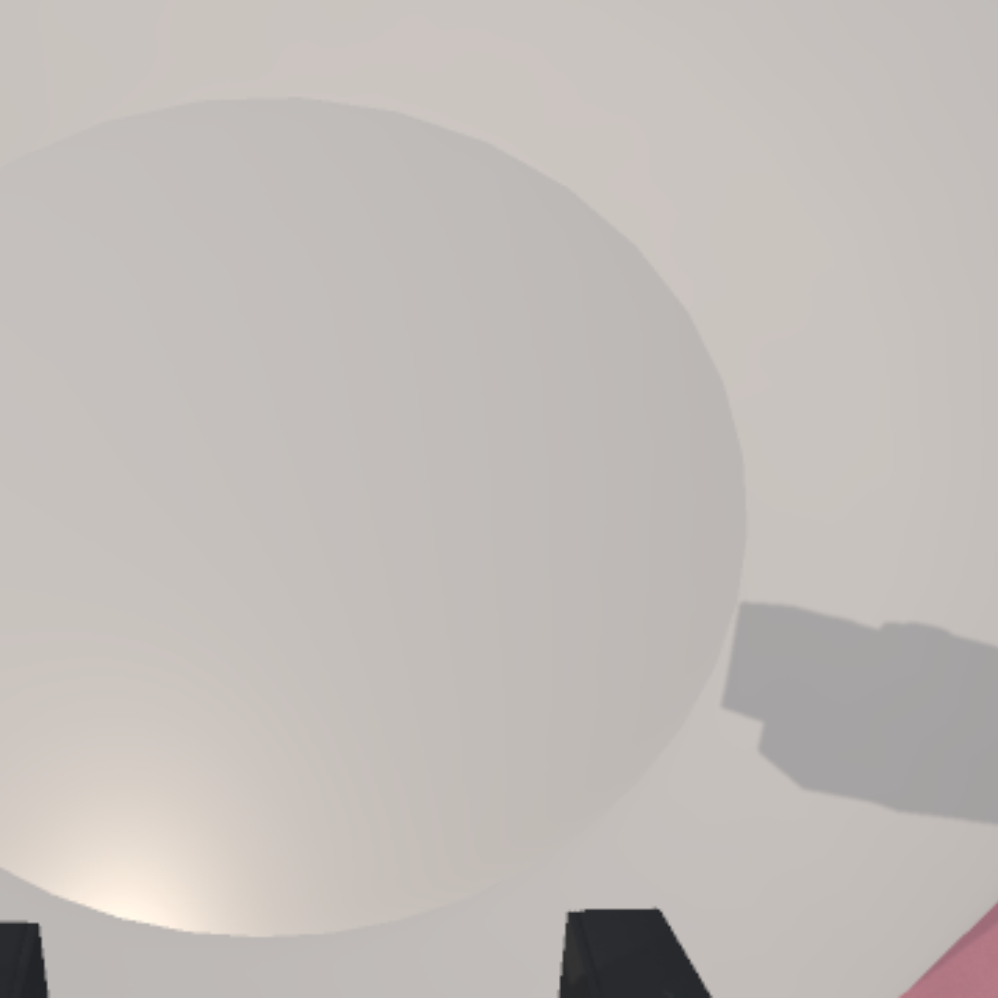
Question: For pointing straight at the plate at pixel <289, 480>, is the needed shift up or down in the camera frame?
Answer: up

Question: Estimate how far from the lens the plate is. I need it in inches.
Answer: ~7.3 in

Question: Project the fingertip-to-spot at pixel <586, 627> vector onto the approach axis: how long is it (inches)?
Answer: ~3.4 in

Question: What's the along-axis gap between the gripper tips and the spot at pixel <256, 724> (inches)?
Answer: ~3.4 in

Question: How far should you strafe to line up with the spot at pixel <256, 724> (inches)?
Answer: left by 0.3 in

